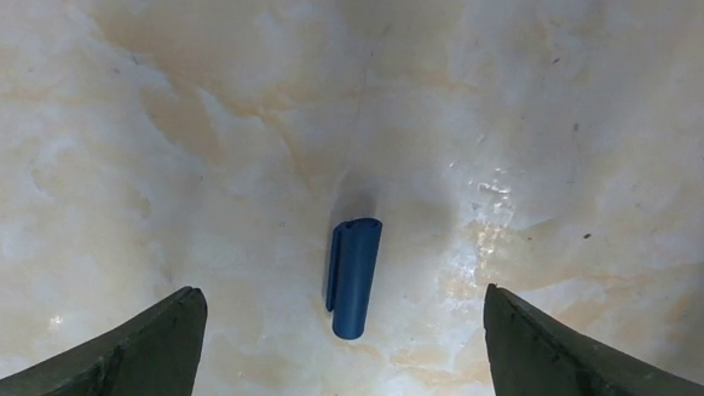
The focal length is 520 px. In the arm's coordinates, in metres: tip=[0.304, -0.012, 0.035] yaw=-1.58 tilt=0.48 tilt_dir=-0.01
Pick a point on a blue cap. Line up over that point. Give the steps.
Blue cap: pixel (353, 270)
Where the gripper would land: (342, 274)
Gap right in the image ≈ 0.004 m
Gap up in the image ≈ 0.001 m
Image right, in the arm's axes = (cos(yaw), sin(yaw)) = (cos(-1.58), sin(-1.58)) = (-0.009, -1.000)
Image up, in the arm's axes = (-sin(yaw), cos(yaw)) = (1.000, -0.009)
Move = gap right × image right + gap up × image up = 0.004 × (-0.009, -1.000) + 0.001 × (1.000, -0.009) = (0.001, -0.004) m
New position = tip + move = (0.304, -0.012) + (0.001, -0.004) = (0.305, -0.016) m
Length of the move = √(0.001² + (-0.004)²) = 0.004 m
Lined up before the move (within 0.02 m)? 0.004 < 0.02, so yes
